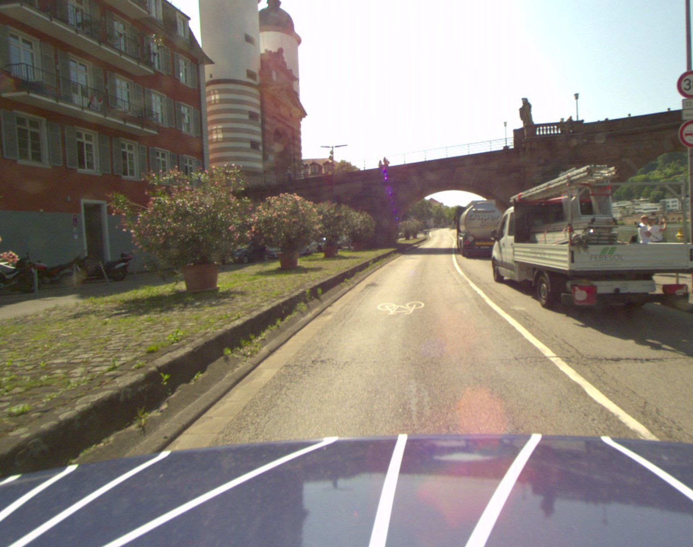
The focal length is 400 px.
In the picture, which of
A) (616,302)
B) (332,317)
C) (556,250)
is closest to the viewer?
(616,302)

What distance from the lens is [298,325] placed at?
7519mm

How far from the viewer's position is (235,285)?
11610 mm

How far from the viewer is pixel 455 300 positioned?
32.3 feet

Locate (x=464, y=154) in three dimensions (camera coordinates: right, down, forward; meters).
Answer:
(10.11, -10.03, 31.58)

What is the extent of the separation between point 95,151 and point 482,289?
21790 mm

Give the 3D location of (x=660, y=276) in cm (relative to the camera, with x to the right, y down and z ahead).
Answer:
(489, 7, 551)

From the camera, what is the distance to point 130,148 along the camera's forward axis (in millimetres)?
25390

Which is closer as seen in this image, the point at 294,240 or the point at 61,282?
the point at 294,240

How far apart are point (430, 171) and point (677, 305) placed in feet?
93.1

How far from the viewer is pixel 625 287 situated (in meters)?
5.67

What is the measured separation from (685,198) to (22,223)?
2376cm

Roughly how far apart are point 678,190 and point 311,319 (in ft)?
22.0

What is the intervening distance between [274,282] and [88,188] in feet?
52.7

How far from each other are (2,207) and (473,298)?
19864 mm

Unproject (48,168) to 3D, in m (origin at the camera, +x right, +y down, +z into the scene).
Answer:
(-13.64, -5.01, 20.43)

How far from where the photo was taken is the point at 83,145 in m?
22.2

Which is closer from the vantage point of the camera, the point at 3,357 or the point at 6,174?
the point at 3,357

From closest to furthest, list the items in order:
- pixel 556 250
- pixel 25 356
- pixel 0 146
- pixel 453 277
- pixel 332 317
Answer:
pixel 25 356
pixel 556 250
pixel 332 317
pixel 453 277
pixel 0 146

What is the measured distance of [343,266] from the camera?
15878 millimetres

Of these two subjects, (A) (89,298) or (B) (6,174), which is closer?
(A) (89,298)

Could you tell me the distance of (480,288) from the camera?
38.0 ft

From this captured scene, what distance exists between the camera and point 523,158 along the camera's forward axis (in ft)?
97.0
